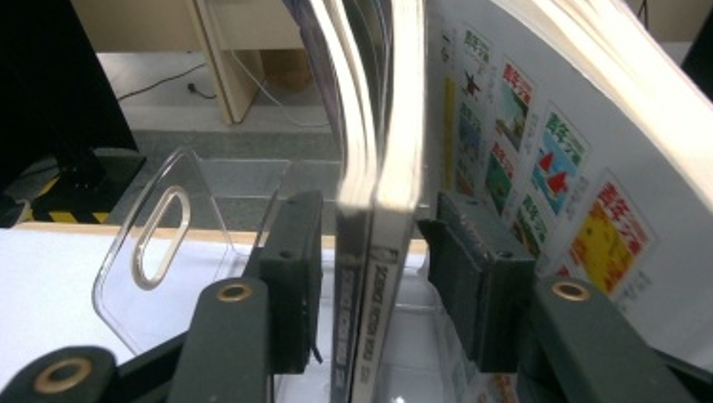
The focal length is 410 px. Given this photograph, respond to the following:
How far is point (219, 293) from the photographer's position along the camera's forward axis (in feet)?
0.221

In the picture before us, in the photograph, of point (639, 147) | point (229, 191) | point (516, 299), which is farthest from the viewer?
point (229, 191)

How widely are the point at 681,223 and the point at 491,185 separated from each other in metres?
0.104

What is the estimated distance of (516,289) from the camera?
2.93 inches

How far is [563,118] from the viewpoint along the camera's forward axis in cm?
12.5

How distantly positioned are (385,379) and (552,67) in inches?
10.26

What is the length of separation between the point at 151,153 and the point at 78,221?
39.3cm

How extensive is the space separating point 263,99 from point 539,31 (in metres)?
1.865

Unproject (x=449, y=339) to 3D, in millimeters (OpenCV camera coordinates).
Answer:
(65, 96, 292)

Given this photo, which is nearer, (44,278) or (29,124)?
(44,278)

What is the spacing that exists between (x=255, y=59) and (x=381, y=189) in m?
1.920

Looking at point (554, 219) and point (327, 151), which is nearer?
point (554, 219)

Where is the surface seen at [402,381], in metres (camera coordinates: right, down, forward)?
(0.034, 0.135, 0.313)

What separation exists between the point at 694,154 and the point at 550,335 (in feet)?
0.188

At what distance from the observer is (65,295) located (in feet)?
1.286

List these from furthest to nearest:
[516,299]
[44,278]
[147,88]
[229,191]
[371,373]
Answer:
1. [147,88]
2. [44,278]
3. [229,191]
4. [371,373]
5. [516,299]

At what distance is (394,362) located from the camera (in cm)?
32.5

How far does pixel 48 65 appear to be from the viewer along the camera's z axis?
3.995ft

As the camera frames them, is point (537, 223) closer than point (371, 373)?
No

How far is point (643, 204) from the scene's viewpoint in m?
0.097

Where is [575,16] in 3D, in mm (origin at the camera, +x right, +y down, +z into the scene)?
(73, -62, 138)

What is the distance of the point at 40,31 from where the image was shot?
114.7cm

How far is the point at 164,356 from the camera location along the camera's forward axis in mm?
63
